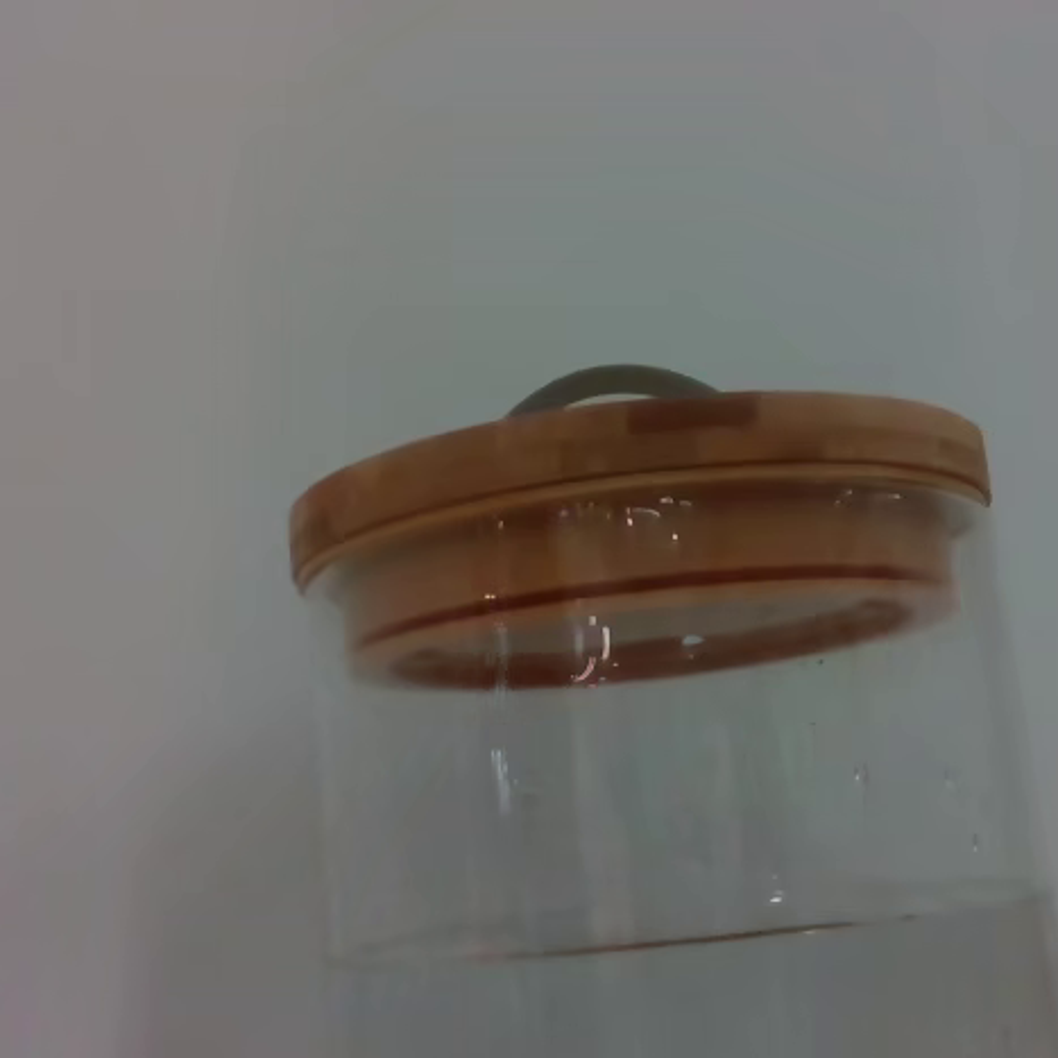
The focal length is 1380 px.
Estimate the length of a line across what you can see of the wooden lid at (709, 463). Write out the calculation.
True span ≈ 13.5 cm
Opposite edges: (292, 516), (978, 429)
Span in pixels = √((978 - 292)² + (516 - 429)²) = 691 px
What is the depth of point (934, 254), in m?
0.486
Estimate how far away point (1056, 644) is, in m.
0.502
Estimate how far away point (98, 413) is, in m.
0.392
